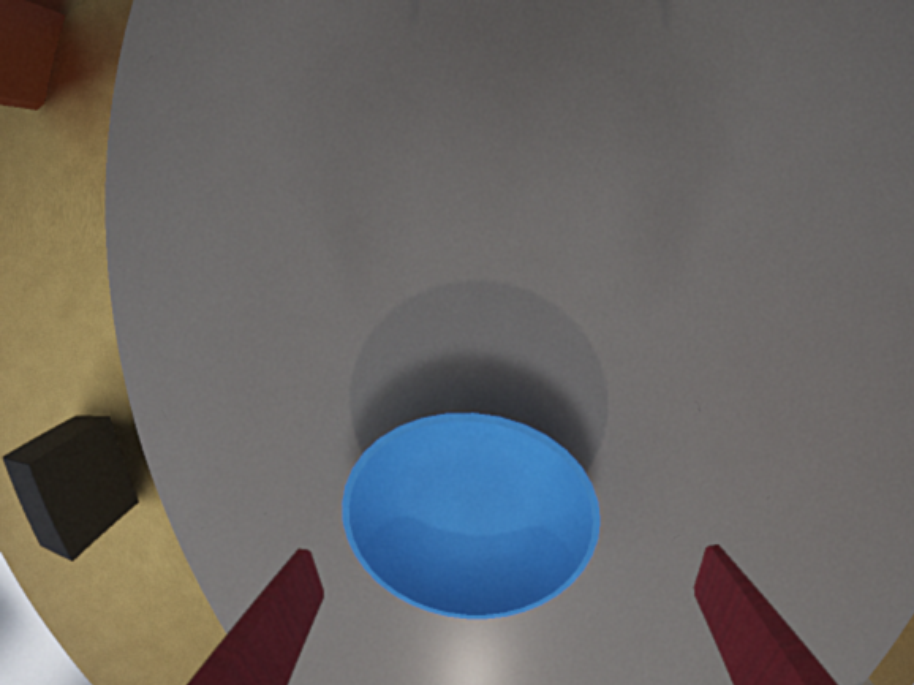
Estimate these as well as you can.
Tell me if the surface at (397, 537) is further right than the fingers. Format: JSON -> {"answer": false}
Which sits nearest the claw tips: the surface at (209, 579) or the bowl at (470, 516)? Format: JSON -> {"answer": "bowl"}
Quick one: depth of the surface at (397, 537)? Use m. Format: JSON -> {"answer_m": 0.175}
